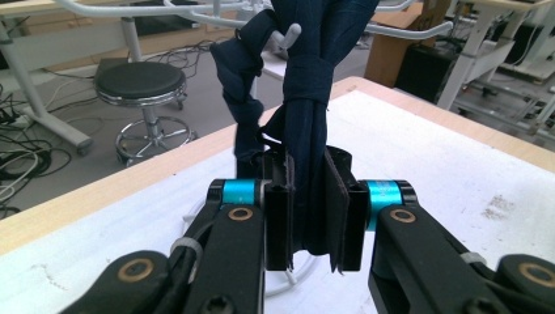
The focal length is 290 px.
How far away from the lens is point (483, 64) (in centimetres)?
186.7

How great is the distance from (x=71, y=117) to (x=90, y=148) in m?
0.362

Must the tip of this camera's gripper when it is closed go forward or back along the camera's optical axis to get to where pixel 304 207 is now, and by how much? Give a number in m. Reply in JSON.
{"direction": "back", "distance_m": 0.022}

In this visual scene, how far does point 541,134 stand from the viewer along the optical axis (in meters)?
1.629

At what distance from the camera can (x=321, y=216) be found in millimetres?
91

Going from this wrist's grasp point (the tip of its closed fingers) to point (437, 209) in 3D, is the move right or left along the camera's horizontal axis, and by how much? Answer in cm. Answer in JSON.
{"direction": "right", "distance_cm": 17.5}

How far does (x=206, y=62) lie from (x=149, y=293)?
8.364ft

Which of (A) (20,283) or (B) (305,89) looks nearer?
(B) (305,89)

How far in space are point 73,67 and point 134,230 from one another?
2.330 m

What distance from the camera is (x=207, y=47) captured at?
2657mm

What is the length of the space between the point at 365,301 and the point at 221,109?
1.662 meters

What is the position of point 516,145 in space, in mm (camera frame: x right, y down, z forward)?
(400, -19, 472)

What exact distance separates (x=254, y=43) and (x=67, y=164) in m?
1.489

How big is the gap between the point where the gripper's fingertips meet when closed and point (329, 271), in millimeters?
177

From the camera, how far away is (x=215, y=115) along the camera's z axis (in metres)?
1.715

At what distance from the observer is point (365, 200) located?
0.251 ft

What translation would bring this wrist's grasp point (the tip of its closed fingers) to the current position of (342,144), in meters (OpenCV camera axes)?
(0.085, -0.026, 0.302)

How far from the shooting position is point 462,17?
3.323 metres

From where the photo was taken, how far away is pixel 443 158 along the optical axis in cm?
40.7

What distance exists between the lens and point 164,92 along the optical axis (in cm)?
101.1

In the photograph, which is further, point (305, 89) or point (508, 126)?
point (508, 126)

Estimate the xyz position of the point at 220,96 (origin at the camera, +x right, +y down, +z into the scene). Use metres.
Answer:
(-0.387, -0.413, 1.925)

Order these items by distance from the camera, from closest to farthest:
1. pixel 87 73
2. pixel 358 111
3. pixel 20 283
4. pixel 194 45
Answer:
1. pixel 20 283
2. pixel 358 111
3. pixel 87 73
4. pixel 194 45

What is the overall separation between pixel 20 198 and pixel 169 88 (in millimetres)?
741

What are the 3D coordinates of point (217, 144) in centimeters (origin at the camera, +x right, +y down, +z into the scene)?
(-8.9, -1.9, 42.2)

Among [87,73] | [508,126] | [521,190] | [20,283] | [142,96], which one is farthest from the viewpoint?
[87,73]

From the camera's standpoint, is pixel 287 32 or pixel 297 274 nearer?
pixel 287 32
